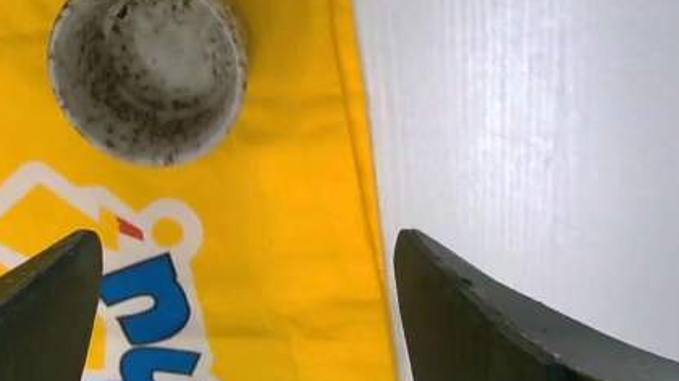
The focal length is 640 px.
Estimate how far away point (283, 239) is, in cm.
28.4
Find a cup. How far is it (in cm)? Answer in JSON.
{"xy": [146, 66], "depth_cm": 25.7}
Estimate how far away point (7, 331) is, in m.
0.09
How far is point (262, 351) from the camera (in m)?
0.31
